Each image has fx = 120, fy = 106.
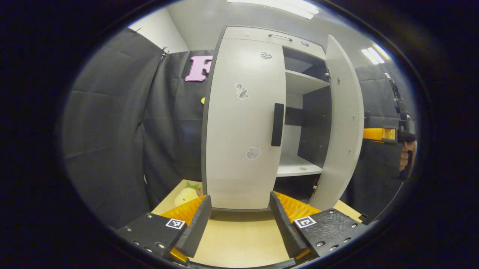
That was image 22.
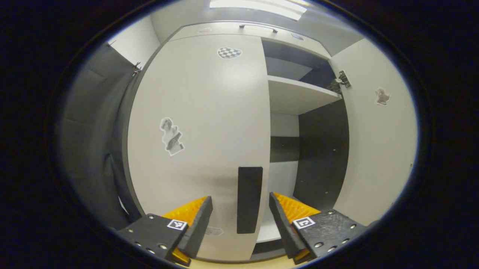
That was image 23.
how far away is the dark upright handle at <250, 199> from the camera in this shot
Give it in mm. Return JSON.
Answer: {"value_mm": 131}
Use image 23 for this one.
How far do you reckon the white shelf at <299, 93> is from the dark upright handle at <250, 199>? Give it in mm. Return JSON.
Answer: {"value_mm": 310}
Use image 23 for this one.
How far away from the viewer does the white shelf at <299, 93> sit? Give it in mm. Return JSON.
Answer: {"value_mm": 281}
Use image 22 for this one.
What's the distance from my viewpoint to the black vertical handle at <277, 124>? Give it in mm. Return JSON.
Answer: {"value_mm": 354}
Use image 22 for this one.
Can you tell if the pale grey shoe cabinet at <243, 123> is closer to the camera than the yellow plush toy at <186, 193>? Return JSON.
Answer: {"value": true}
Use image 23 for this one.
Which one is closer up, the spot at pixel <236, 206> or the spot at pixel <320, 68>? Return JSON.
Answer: {"value": "spot at pixel <236, 206>"}
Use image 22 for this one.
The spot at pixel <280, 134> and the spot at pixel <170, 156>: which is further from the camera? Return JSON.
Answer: {"value": "spot at pixel <170, 156>"}
